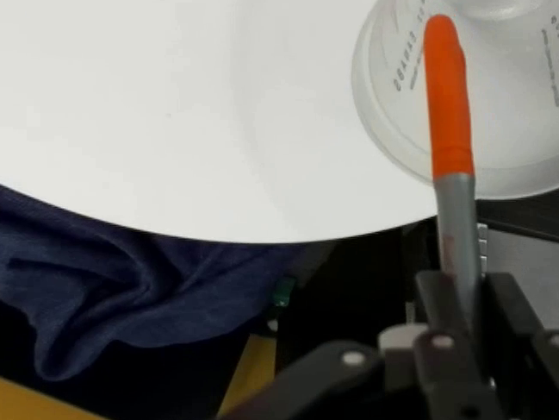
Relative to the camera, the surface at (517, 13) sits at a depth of 28 cm.
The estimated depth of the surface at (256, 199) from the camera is 42 cm.
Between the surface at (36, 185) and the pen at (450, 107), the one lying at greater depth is the surface at (36, 185).
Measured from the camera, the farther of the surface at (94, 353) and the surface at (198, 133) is the surface at (94, 353).
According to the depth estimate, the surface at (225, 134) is 38 cm from the camera.
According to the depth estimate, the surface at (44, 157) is 44 cm from the camera.
